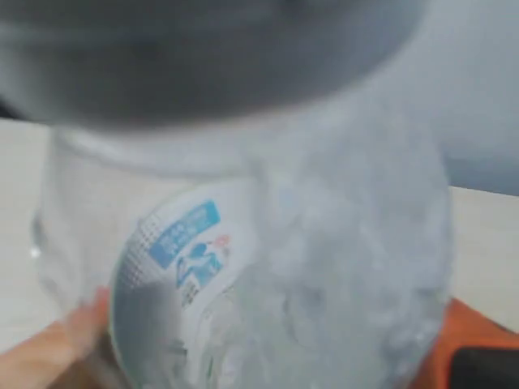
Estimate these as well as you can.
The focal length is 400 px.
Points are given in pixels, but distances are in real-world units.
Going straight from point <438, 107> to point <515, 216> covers 181mm.
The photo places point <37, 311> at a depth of 418mm.
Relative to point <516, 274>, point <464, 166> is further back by 161mm.
